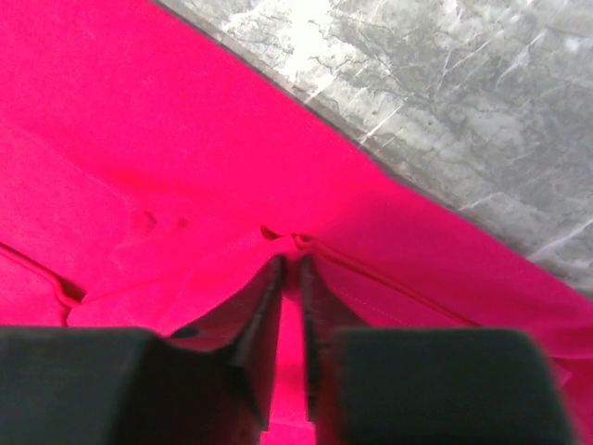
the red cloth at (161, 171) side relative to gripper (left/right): left
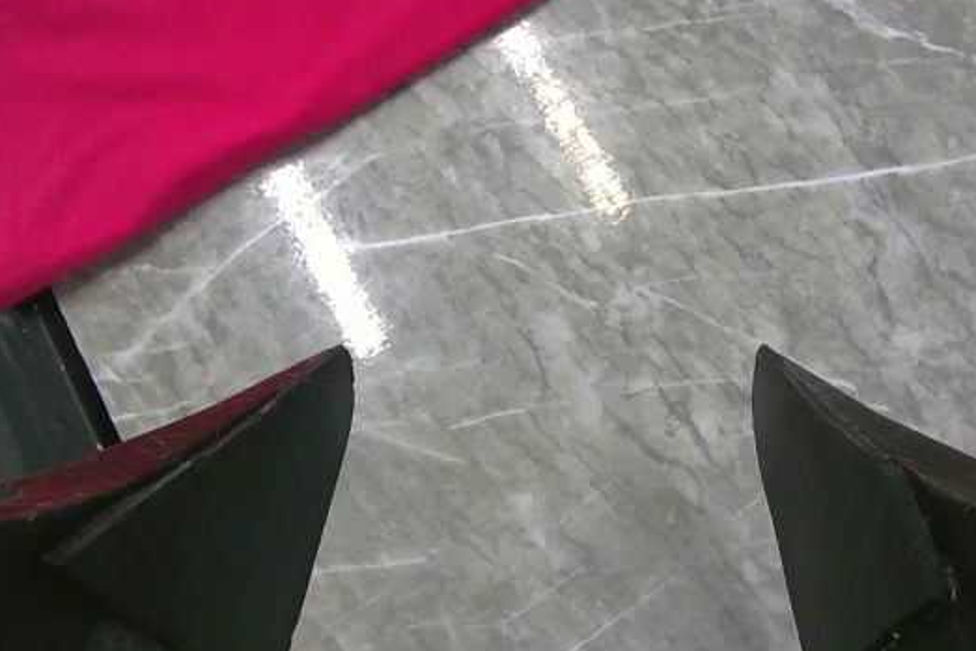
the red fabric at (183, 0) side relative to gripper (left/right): left
